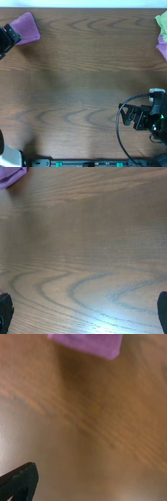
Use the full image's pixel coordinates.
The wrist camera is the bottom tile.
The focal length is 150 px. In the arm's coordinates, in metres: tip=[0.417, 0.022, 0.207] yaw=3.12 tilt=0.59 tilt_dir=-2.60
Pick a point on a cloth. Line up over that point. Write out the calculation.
Cloth: at (87, 342)
Spot straight below the gripper: (47, 419)
Gap right in the picture ≈ 0.073 m
Gap up in the picture ≈ 0.143 m
Picture right, in the arm's axes = (cos(yaw), sin(yaw)) = (cos(3.12), sin(3.12)) = (-1.000, 0.022)
Picture up, in the arm's axes = (-sin(yaw), cos(yaw)) = (-0.022, -1.000)
Move = gap right × picture right + gap up × picture up = 0.073 × (-1.000, 0.022) + 0.143 × (-0.022, -1.000) = (-0.076, -0.141) m
New position = tip + move = (0.417, 0.022) + (-0.076, -0.141) = (0.341, -0.119) m
Length of the move = √((-0.076)² + (-0.141)²) = 0.160 m
Lined up before moving (within 0.02 m)? 0.160 ≥ 0.02, so no
